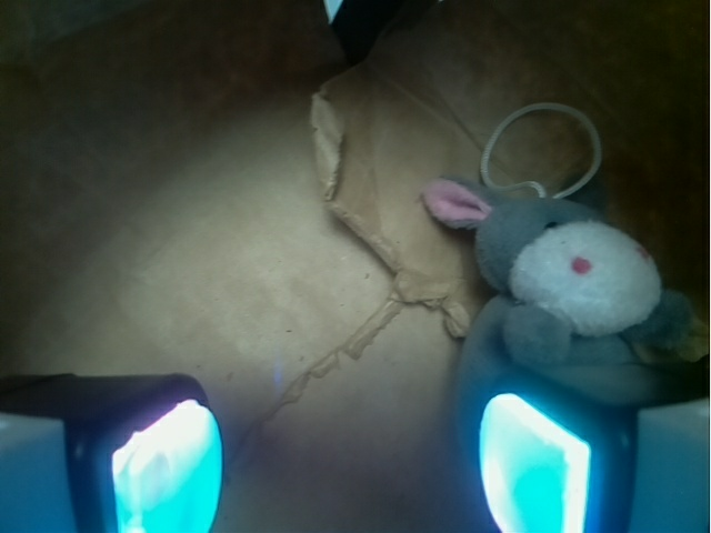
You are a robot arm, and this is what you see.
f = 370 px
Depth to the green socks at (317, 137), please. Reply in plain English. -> I don't see the green socks anywhere in the frame.
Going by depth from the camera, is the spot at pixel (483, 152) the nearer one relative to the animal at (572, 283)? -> Nope.
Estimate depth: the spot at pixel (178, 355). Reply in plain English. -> About 10.4 cm.
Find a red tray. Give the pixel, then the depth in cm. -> I don't see a red tray.
